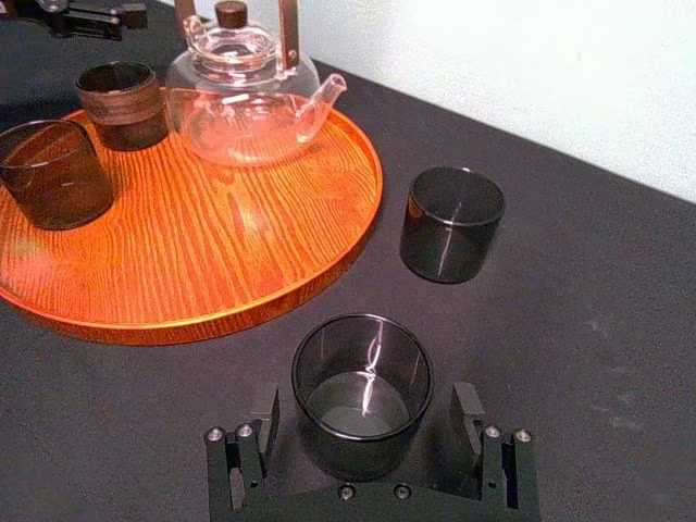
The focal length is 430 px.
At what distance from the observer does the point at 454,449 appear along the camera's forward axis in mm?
230

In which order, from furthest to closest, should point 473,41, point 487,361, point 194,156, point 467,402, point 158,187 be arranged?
1. point 473,41
2. point 194,156
3. point 158,187
4. point 487,361
5. point 467,402

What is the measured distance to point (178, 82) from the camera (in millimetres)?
368

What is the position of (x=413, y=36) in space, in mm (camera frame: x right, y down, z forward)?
(72, -265, 487)

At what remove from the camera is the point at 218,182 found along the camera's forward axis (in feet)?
1.256

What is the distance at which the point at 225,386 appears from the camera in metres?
0.251

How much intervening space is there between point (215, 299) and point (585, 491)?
24.3 centimetres

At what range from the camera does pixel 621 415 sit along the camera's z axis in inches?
9.67

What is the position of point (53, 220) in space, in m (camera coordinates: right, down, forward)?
(-0.225, -0.036, 0.321)

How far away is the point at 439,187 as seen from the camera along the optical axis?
1.058 ft

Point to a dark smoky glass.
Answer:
[361, 375]

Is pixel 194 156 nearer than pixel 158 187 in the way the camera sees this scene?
No

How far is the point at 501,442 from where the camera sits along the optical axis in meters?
0.150

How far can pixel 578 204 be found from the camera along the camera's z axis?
1.247 feet

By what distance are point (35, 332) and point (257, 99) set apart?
0.235m

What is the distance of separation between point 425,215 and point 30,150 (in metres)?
0.311

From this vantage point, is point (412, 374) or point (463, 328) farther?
point (463, 328)

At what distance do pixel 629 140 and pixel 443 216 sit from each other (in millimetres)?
219
